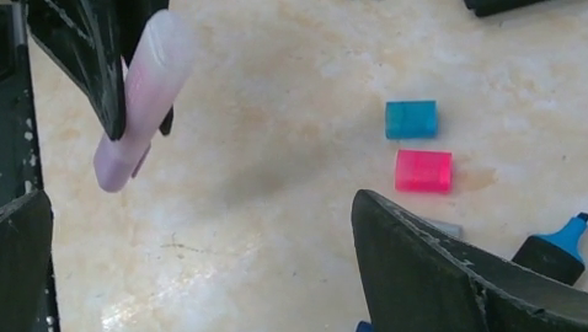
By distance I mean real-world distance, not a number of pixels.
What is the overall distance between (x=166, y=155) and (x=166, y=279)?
0.101 meters

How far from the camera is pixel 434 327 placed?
0.102 metres

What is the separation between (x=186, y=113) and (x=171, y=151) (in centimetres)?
3.6

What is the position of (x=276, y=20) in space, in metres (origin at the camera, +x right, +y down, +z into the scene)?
(-0.016, -0.124, 0.450)

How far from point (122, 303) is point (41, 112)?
22.4cm

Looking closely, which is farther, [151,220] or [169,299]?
[151,220]

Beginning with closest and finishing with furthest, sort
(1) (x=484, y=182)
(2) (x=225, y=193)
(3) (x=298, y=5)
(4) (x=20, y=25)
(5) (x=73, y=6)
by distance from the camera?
1. (5) (x=73, y=6)
2. (1) (x=484, y=182)
3. (2) (x=225, y=193)
4. (3) (x=298, y=5)
5. (4) (x=20, y=25)

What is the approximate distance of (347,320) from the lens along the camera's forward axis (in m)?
0.303

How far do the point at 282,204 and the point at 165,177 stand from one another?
0.095 metres

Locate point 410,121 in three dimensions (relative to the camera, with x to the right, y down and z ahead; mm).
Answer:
(71, -29, 347)

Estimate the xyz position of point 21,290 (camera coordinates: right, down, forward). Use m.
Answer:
(-0.062, 0.029, 0.116)

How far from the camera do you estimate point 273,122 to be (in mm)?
389

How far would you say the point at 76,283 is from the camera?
1.169ft

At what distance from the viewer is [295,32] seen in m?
0.435

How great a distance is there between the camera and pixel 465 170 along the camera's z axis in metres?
0.334

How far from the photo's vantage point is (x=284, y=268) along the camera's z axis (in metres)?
0.328

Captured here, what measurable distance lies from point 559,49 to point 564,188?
0.102 metres

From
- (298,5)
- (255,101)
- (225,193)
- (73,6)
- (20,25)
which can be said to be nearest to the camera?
(73,6)

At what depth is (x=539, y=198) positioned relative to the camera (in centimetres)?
31.5

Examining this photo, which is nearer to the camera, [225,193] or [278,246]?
[278,246]

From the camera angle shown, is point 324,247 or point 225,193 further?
point 225,193

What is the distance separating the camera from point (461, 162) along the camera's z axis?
13.27 inches

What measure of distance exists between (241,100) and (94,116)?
138 millimetres
